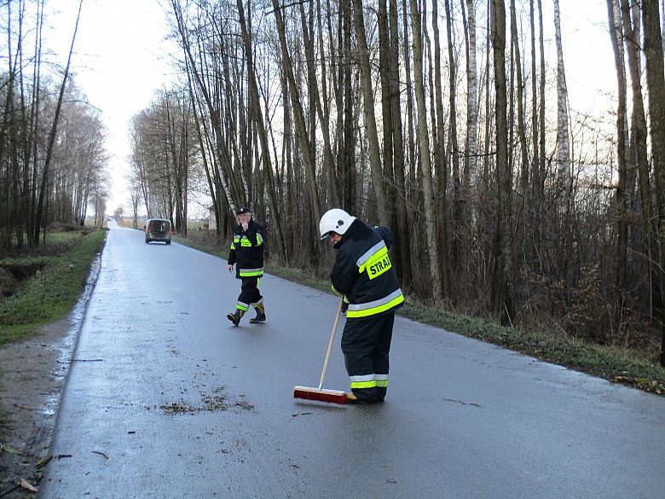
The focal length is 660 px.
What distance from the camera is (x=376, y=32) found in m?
24.2

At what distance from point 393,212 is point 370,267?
11.0 metres

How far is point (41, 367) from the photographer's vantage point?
24.3 feet

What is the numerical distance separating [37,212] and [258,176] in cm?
1048

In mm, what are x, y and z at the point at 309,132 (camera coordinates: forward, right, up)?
(27531, -946, 4892)

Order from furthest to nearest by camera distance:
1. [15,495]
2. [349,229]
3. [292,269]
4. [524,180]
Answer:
[292,269]
[524,180]
[349,229]
[15,495]

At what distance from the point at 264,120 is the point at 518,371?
29.0 metres

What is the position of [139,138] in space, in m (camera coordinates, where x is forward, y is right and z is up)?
(77.38, -22.73, 13.05)

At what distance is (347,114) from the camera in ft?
66.1

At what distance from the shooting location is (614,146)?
54.9ft

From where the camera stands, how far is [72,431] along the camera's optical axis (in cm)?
514

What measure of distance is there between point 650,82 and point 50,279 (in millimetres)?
14740

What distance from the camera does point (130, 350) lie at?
8516mm

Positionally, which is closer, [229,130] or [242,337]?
[242,337]

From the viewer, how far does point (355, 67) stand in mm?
19953

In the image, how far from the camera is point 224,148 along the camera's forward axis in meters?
33.4

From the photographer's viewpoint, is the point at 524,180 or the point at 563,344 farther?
the point at 524,180

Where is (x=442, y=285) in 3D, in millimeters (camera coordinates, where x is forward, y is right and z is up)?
(16141, 2711, -879)

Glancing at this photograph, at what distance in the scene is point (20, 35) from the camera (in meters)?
25.6

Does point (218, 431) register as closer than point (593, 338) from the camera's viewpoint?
Yes

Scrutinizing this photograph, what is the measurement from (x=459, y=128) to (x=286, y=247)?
349 inches

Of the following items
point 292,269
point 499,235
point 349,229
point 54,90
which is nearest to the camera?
point 349,229

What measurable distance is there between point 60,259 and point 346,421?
21.8 m
